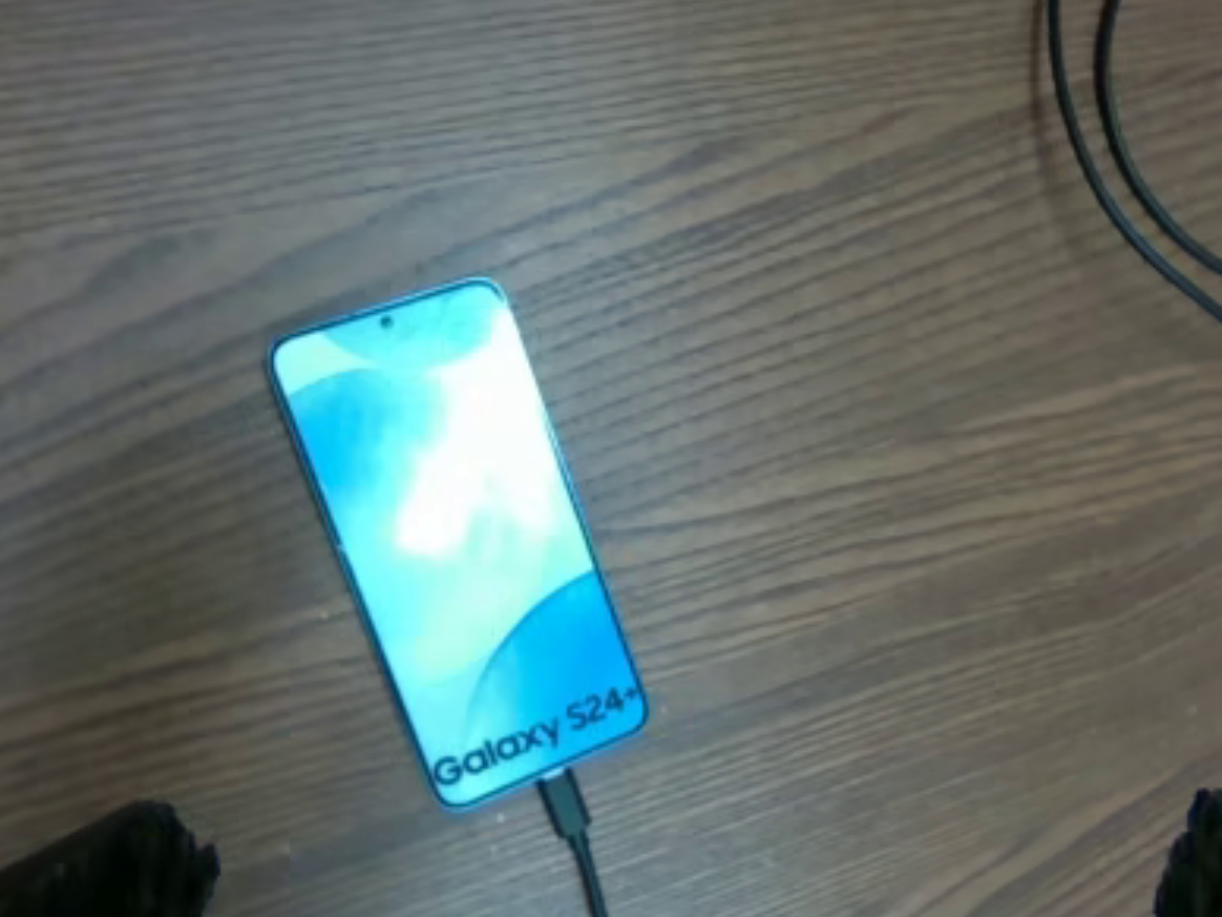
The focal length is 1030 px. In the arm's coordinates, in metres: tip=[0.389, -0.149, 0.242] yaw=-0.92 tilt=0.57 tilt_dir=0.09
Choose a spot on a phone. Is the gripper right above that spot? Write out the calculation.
Phone: pixel (401, 382)
Going straight down, the gripper lands at: (446, 615)
Offset right in the picture ≈ -0.014 m
Offset up in the picture ≈ 0.072 m
Picture right, in the arm's axes = (cos(yaw), sin(yaw)) = (cos(-0.92), sin(-0.92)) = (0.606, -0.796)
Picture up, in the arm's axes = (-sin(yaw), cos(yaw)) = (0.796, 0.606)
Move = offset right × picture right + offset up × picture up = -0.014 × (0.606, -0.796) + 0.072 × (0.796, 0.606) = (0.049, 0.055) m
Goal = tip + move = (0.389, -0.149) + (0.049, 0.055) = (0.438, -0.094) m
Length of the move = √(0.049² + 0.055²) = 0.074 m
Lined up (within 0.02 m)? 0.074 ≥ 0.02, so no
